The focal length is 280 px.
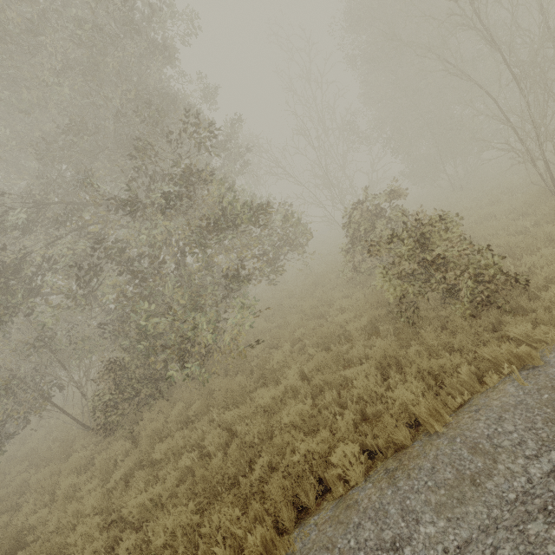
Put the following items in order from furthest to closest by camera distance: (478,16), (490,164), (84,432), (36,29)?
(490,164)
(84,432)
(478,16)
(36,29)

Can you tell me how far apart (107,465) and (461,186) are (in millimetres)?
20339

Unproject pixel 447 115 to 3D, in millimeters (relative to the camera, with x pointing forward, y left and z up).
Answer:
(14391, -8792, 8387)

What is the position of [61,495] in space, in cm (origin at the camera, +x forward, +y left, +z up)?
(620, 483, -487)

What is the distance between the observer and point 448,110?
14.2 m

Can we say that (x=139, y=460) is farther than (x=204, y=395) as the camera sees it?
No

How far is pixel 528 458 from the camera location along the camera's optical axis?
272 cm

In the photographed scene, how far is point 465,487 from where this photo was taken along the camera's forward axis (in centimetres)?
274

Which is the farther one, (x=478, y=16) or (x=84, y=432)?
(x=84, y=432)

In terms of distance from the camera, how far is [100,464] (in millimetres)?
6871

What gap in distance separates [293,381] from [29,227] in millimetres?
8831

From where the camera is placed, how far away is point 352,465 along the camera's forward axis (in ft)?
12.5

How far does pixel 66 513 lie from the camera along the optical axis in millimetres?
5734

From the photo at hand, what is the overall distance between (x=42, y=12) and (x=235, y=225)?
283 inches

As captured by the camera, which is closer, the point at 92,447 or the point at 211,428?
the point at 211,428

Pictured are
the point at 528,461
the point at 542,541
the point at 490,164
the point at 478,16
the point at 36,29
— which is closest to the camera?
the point at 542,541

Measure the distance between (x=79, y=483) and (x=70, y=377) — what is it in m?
3.56

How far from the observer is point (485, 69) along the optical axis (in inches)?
537

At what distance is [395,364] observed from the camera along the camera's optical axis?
17.5 ft

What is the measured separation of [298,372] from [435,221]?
14.7 feet

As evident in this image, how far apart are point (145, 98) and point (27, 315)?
24.5 feet

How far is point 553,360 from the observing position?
11.8ft

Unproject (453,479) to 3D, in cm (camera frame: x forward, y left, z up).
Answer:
(285, -181, -208)
